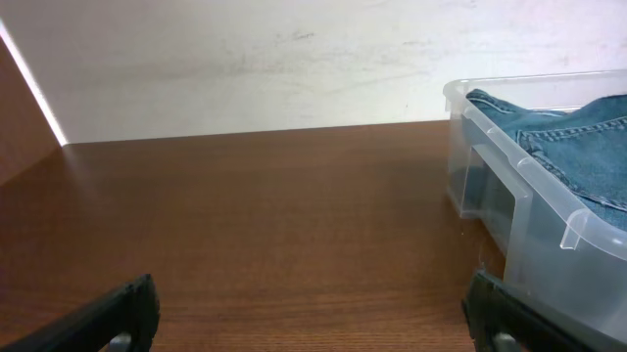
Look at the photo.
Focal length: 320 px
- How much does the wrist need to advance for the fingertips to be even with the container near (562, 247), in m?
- 0.073 m
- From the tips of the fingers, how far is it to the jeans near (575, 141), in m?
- 0.323 m
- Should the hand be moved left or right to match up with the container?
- Right
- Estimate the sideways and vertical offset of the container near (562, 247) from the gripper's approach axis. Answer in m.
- Right: 0.143 m, down: 0.044 m
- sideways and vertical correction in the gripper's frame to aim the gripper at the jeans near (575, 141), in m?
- Right: 0.245 m, down: 0.028 m
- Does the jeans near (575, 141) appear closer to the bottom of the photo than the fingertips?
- No
